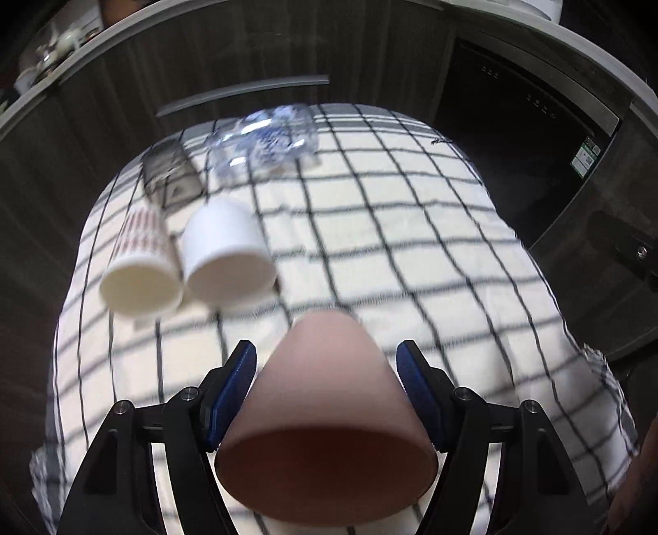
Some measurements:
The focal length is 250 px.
- Say the depth of the checked cloth at [411, 247]. In millimetres, please.
= 228
- Say the depth of the pink cup at [325, 416]. In millimetres, please.
= 68
- Say the depth of the red-striped paper cup at [138, 264]. In millimetres, please.
= 142
- Say the depth of the spot at pixel [199, 131]. In millimetres, please.
= 346
- Say the depth of the white cup at [224, 255]. In millimetres, please.
= 147
- Say the depth of the spot at pixel [139, 362]. In millimetres, please.
= 166
- How far away does the spot at pixel [291, 249] sit from the point where this was shot (millimetres)?
= 225
- Please report the distance between the lens and the spot at pixel [493, 127]. In millimetres, please.
= 492
